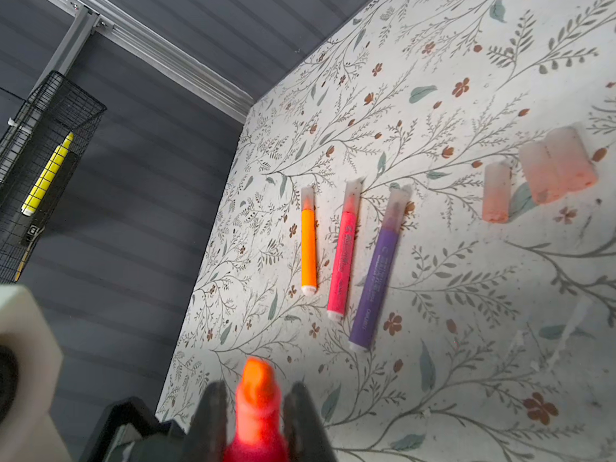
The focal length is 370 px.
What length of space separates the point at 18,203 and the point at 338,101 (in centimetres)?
52.8

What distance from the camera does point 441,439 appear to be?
9.79 inches

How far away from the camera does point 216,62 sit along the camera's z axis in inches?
30.01

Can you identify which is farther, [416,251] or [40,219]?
[40,219]

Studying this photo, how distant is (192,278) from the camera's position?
2.366 feet

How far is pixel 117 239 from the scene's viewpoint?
2.094 feet

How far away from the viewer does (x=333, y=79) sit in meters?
0.533

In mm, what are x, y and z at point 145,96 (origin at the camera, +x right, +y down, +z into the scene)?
(-341, -264, 708)

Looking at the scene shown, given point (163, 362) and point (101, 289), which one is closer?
point (101, 289)

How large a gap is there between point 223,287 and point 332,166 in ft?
0.834

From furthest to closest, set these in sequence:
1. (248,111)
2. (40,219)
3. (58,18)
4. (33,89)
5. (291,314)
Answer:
(248,111)
(58,18)
(33,89)
(40,219)
(291,314)

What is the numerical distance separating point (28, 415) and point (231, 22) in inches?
28.24

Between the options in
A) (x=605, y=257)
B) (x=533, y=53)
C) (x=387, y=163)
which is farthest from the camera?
(x=387, y=163)

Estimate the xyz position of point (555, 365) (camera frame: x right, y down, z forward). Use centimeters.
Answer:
(12.6, 6.4, 21.8)

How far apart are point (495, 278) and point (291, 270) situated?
0.231 meters

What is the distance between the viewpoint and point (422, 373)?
0.273 m

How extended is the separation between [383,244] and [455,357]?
96mm

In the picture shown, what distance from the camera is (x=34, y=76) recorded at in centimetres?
58.1

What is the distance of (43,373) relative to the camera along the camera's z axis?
0.083m

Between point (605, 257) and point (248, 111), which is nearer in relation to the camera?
point (605, 257)

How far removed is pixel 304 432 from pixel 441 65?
1.205 feet

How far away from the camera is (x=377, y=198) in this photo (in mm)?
368

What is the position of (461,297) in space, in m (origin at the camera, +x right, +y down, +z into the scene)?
(0.101, 0.040, 0.270)
